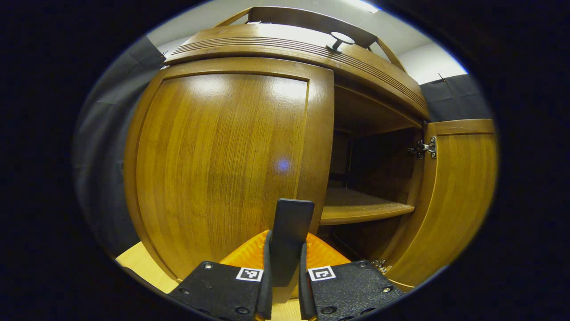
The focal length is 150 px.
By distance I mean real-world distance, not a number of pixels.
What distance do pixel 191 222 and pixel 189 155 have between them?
0.095 metres

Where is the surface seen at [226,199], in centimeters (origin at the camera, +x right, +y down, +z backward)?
(-6.4, 4.6, -14.5)

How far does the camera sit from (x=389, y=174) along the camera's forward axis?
0.317m

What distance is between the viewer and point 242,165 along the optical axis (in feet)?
0.481

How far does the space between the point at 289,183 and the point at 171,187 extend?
148mm

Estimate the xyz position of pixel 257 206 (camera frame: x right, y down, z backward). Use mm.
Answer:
(-29, 55, -150)

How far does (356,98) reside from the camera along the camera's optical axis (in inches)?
7.73

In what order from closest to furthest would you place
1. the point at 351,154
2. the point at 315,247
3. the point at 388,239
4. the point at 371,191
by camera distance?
the point at 315,247, the point at 388,239, the point at 371,191, the point at 351,154

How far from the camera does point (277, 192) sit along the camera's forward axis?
0.496ft

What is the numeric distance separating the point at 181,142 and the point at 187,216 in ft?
0.345

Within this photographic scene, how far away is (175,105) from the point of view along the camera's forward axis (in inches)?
5.11

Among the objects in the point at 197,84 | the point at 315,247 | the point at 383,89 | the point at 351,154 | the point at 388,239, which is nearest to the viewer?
the point at 315,247

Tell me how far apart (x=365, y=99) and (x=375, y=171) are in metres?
0.285

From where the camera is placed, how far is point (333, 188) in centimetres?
47.9

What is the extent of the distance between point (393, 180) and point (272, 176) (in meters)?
0.343

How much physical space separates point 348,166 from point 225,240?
0.515m

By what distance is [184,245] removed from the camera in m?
0.135

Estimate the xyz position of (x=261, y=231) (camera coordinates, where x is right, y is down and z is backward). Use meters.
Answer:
(-0.026, 0.093, -0.151)

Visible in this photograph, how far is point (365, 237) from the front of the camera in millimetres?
350

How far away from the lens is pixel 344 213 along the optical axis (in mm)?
195

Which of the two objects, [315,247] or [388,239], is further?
[388,239]

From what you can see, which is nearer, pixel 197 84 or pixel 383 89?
pixel 197 84

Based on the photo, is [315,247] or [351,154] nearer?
[315,247]
